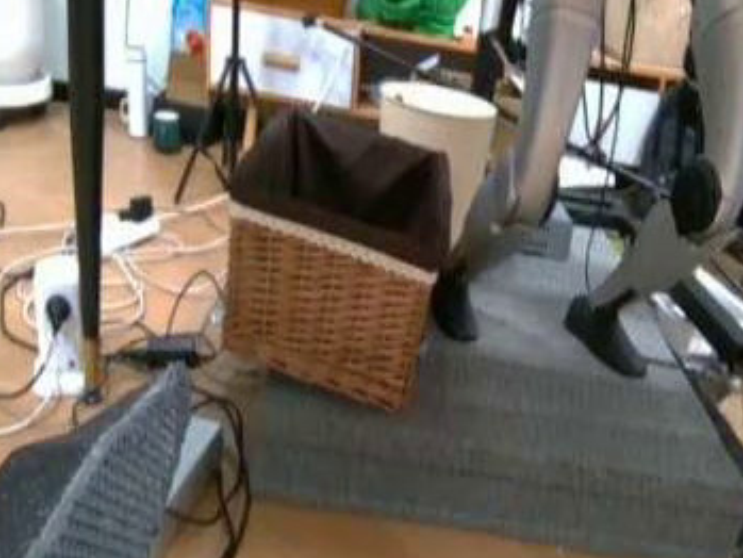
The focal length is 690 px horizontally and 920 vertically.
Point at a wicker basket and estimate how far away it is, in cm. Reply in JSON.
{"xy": [326, 309], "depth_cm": 101.3}
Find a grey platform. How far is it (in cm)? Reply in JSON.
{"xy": [520, 439], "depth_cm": 106.1}
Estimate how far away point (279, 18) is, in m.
2.19
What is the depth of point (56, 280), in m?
1.14
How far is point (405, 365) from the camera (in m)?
1.04
